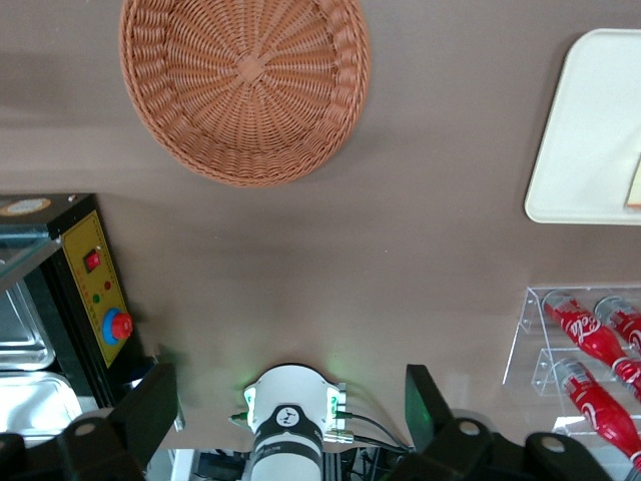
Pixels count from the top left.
Could you estimate how far the basket at (245, 84) is from the camera?
Approximately 50 centimeters.
From the camera, how far is the tray at (591, 131)?
Roughly 55 centimeters from the viewpoint.
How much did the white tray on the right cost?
Can't tell from the photo
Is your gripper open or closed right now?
It's open
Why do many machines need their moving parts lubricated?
Lubrication reduces friction and wear between parts that rub together.
From the basket at (245, 84), how far is the tray at (591, 131)?
The distance is about 49 centimeters.
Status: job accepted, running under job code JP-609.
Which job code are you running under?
JP-609
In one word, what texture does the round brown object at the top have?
Woven
